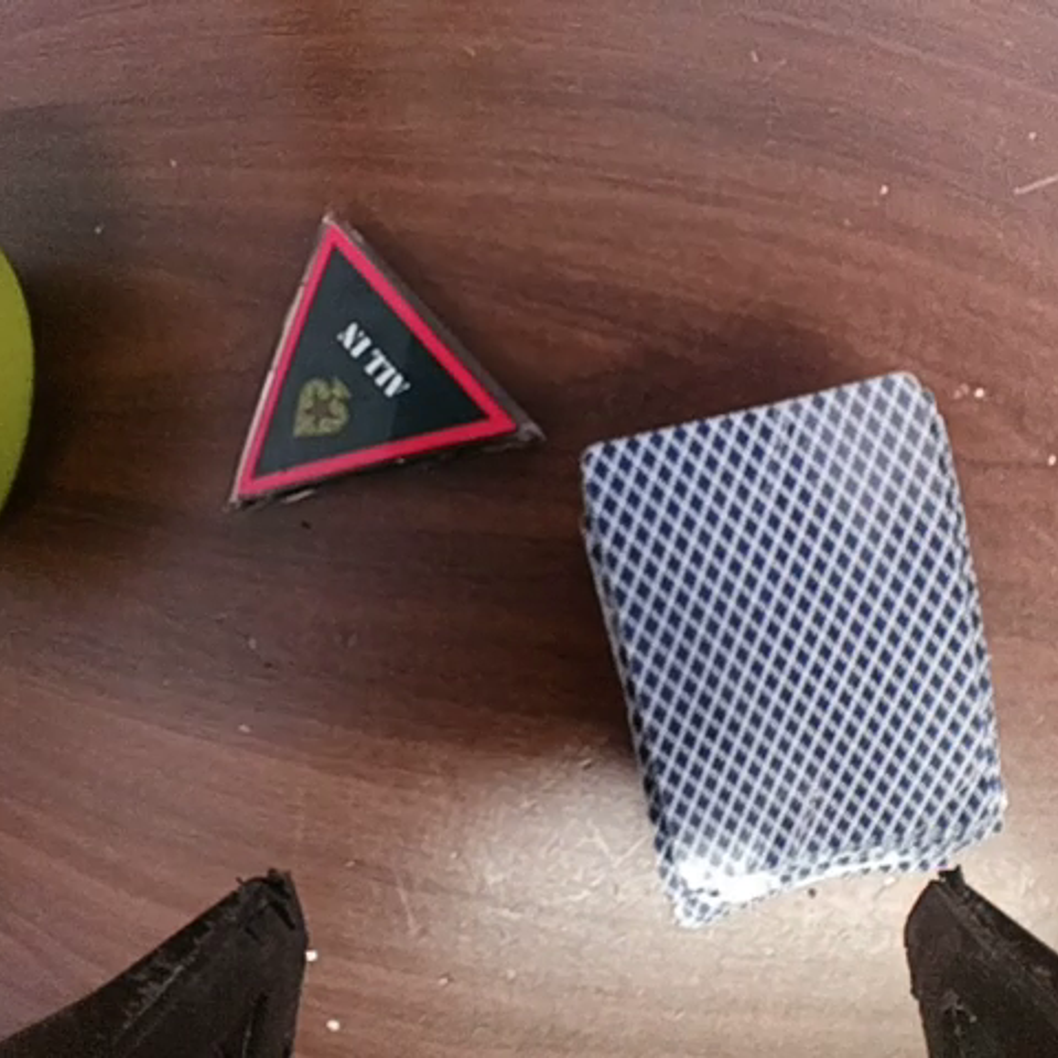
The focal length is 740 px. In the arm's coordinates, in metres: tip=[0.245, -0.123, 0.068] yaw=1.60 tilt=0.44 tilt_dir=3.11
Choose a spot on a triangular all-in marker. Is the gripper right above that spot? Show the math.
Triangular all-in marker: pixel (369, 386)
Where the gripper would land: (601, 797)
Error right in the picture ≈ -0.046 m
Error up in the picture ≈ 0.085 m
Picture right, in the arm's axes = (cos(yaw), sin(yaw)) = (cos(1.60), sin(1.60)) = (-0.029, 1.000)
Picture up, in the arm's axes = (-sin(yaw), cos(yaw)) = (-1.000, -0.029)
Move = error right * picture right + error up * picture up = -0.046 * (-0.029, 1.000) + 0.085 * (-1.000, -0.029) = (-0.084, -0.048) m
New position = tip + move = (0.245, -0.123) + (-0.084, -0.048) = (0.161, -0.171) m
Length of the move = sqrt((-0.084)^2 + (-0.048)^2) = 0.097 m
Lined up (within 0.02 m)? 0.097 >= 0.02, so no
